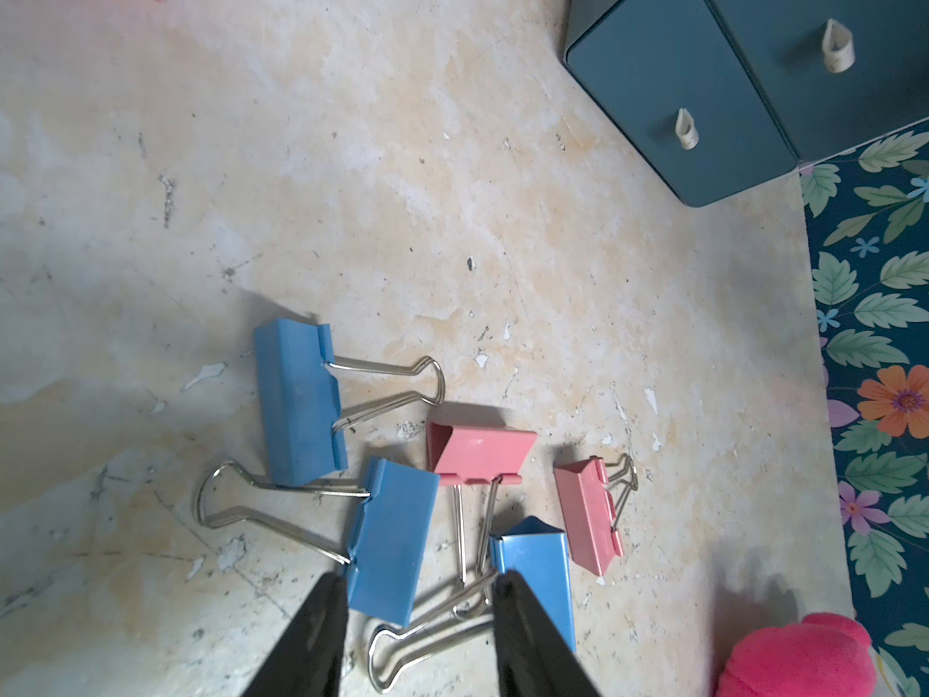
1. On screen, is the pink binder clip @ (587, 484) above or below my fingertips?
Above
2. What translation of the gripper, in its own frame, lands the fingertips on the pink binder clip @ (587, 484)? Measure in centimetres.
right 8.4, down 6.0, forward 9.8
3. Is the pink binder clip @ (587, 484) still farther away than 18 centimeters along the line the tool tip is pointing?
No
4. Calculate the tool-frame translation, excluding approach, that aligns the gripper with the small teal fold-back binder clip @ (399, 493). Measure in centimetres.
left 1.1, down 2.3
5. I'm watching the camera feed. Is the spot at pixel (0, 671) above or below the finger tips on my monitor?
Below
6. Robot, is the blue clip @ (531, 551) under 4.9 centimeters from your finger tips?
No
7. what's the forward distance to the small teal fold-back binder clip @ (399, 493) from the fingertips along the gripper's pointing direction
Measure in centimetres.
5.4
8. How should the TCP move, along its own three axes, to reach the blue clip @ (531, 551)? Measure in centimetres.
right 4.6, down 6.4, forward 6.3
